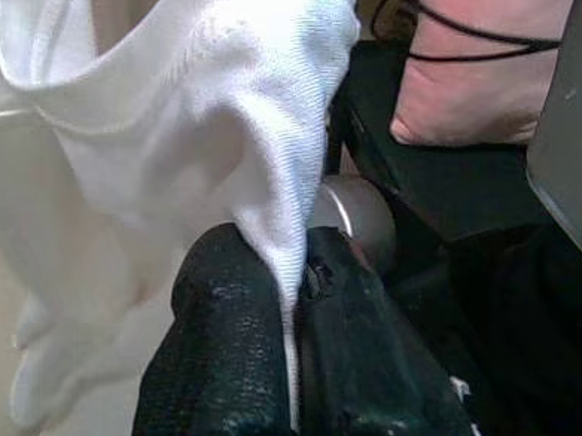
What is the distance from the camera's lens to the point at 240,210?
0.266 feet

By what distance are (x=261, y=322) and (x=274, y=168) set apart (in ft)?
0.067

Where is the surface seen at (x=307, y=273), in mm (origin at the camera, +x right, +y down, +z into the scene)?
(2, 7, 78)

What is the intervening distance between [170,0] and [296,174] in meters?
0.043

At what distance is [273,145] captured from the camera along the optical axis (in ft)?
0.255

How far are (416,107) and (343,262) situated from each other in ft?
2.509

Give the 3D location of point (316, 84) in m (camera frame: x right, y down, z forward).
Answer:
(0.003, -0.018, 0.083)

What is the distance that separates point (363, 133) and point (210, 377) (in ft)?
2.647

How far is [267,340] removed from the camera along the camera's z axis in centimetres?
6.6

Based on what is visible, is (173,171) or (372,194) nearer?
(173,171)

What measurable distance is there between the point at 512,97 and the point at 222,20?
2.517ft

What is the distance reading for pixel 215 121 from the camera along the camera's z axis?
8.5 cm

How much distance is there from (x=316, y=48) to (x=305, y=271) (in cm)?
3.1

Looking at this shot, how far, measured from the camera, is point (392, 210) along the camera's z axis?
413 millimetres

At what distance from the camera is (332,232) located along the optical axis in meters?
0.085

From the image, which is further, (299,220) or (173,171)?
(173,171)

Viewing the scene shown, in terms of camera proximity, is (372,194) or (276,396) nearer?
(276,396)

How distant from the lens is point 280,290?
0.075 metres

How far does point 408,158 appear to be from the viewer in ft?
2.740

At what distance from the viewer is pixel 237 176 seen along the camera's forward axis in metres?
0.082

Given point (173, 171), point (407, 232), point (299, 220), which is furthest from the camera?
point (407, 232)

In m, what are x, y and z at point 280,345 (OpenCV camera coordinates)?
(-0.001, 0.014, 0.068)

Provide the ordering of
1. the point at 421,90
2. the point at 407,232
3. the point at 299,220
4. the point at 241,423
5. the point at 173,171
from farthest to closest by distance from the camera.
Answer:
the point at 421,90, the point at 407,232, the point at 173,171, the point at 299,220, the point at 241,423
